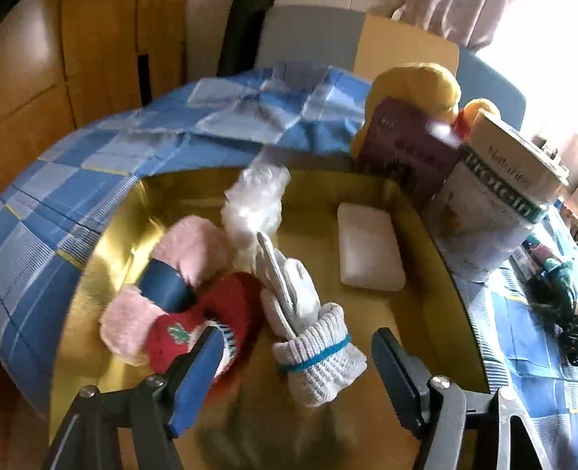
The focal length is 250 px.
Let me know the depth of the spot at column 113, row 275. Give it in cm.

17.7 centimeters.

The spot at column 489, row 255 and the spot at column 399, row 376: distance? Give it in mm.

214 millimeters.

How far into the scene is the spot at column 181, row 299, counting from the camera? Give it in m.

0.164 meters.

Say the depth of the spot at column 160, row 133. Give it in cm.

39.2 centimeters.

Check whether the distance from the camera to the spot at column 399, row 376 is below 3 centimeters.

No.

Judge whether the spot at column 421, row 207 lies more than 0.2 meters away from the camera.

Yes.

